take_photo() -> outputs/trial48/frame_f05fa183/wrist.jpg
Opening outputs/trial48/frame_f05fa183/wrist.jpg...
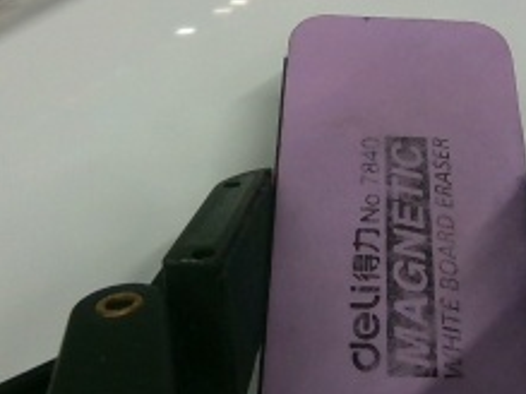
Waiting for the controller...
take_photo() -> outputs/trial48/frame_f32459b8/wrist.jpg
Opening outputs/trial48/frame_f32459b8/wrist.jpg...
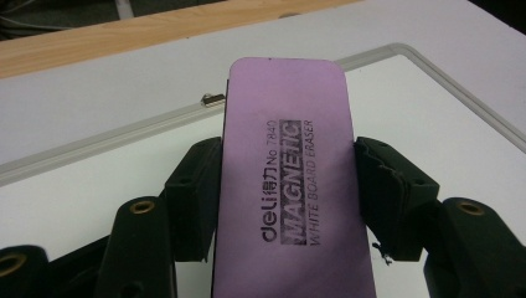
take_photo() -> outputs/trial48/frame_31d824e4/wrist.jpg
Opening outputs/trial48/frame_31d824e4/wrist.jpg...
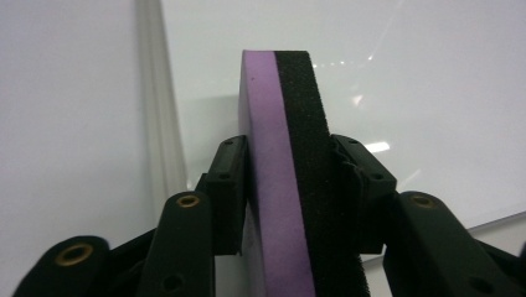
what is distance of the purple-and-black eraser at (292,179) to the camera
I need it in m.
0.086 m
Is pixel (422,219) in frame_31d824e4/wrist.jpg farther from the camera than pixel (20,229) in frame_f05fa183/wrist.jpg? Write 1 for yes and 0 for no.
0
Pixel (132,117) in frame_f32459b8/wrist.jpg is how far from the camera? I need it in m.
0.228 m
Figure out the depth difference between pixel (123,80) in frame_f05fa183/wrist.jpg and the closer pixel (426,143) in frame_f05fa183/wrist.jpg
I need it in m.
0.064 m
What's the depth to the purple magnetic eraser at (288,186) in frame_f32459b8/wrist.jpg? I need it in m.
0.086 m
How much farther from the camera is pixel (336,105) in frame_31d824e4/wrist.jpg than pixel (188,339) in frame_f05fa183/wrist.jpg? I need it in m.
0.095 m
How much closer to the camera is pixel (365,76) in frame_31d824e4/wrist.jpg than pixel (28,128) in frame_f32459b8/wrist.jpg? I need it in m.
0.035 m
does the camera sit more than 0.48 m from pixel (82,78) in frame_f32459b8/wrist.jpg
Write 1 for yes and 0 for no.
0
